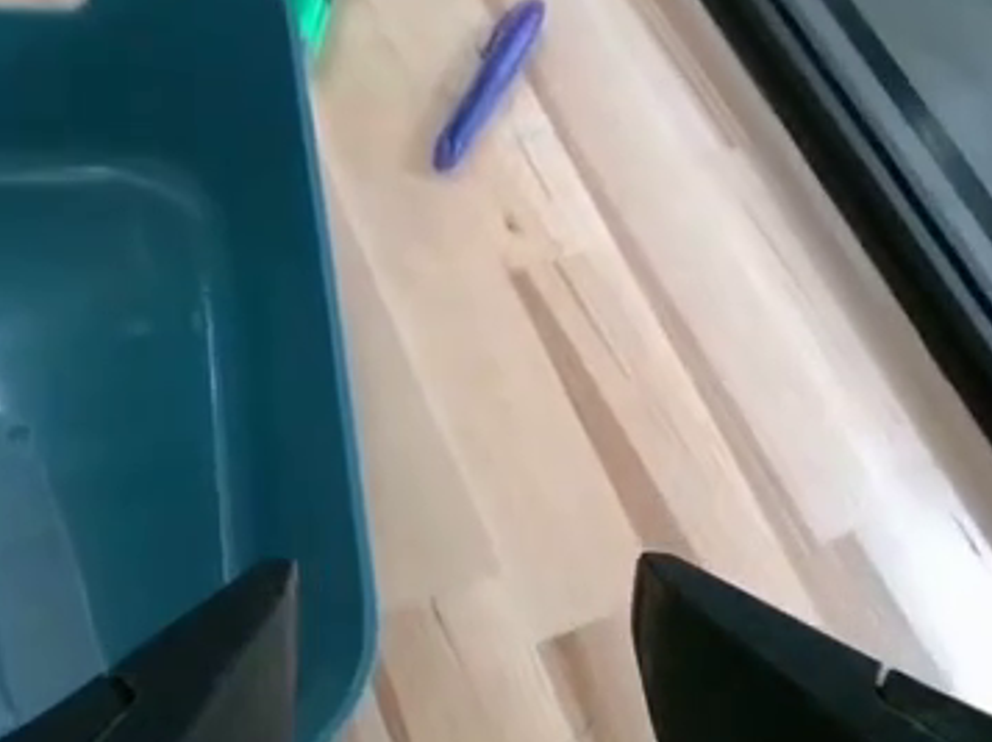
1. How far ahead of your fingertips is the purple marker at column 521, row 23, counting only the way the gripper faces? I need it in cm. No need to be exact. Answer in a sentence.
In the gripper's forward direction, the gap from the tips to the purple marker at column 521, row 23 measures 27 centimetres.
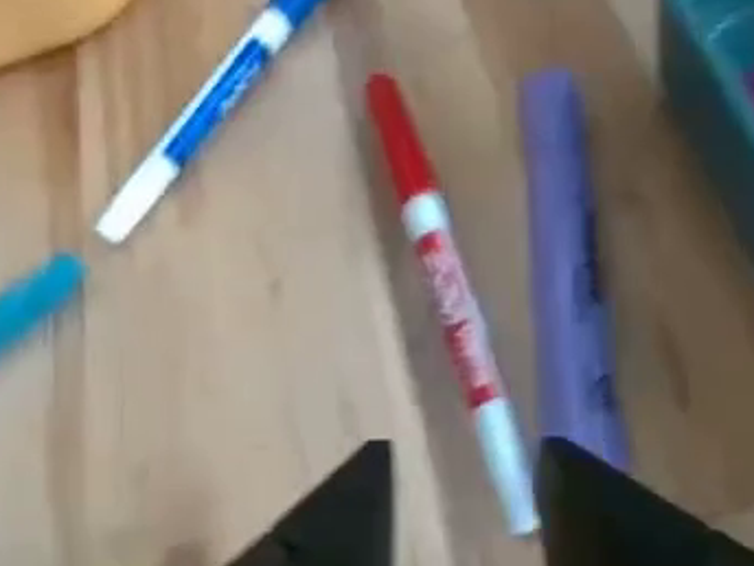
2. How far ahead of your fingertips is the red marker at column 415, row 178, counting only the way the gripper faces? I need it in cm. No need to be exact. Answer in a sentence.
In the gripper's forward direction, the gap from the tips to the red marker at column 415, row 178 measures 10 centimetres.
